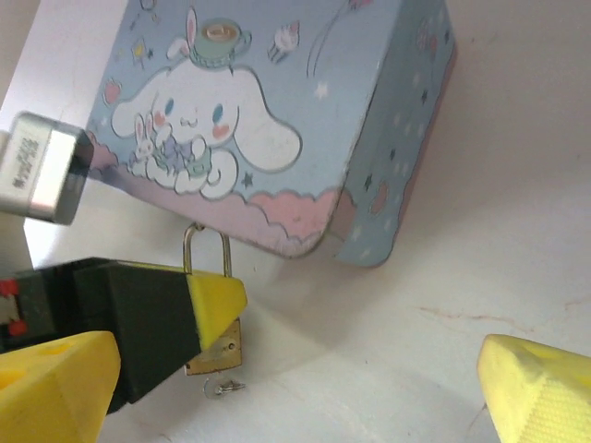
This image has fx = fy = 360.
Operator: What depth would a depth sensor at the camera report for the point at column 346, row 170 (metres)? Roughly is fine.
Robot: Approximately 0.12 m.
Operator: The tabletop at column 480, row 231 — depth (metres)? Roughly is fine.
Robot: I'd estimate 0.16 m.
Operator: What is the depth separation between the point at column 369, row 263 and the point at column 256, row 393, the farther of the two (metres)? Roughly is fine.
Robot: Around 0.03 m deeper.
